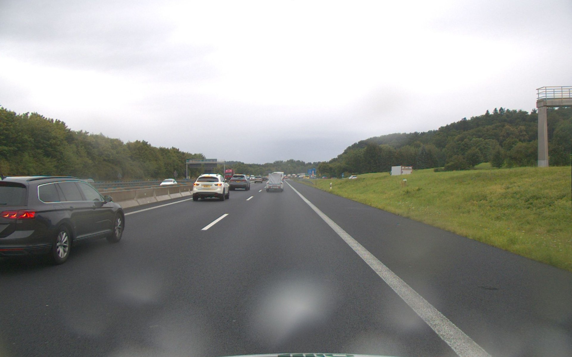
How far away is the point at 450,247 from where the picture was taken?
10607 millimetres

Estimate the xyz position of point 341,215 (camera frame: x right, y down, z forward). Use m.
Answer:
(2.00, 1.51, 19.03)

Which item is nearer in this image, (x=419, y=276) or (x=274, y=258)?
(x=419, y=276)

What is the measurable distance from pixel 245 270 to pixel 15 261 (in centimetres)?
333

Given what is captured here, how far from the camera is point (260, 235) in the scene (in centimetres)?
1250

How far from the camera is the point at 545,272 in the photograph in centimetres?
782

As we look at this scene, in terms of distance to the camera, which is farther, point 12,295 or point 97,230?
point 97,230

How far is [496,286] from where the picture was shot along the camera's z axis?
6.83 metres

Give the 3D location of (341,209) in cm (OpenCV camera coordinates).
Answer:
(239, 152, 2275)

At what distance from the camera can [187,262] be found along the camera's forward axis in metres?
8.47

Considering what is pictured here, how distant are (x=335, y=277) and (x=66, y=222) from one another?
471cm

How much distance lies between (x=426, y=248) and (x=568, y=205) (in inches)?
315

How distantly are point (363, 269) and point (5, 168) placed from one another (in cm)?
8613

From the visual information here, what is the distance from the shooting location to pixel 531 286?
6844 mm

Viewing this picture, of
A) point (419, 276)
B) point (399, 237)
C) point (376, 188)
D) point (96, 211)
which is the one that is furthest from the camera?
point (376, 188)

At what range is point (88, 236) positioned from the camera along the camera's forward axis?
9.14 meters

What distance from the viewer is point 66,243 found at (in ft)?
27.1

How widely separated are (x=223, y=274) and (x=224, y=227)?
6872 millimetres

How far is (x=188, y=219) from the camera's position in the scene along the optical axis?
55.6 ft

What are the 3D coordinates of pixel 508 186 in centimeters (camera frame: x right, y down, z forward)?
(1075, 50, 2380)

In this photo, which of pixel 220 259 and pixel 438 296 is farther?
pixel 220 259

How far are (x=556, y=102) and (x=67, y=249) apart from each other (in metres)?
44.2

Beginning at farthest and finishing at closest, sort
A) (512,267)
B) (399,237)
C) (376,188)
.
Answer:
(376,188), (399,237), (512,267)
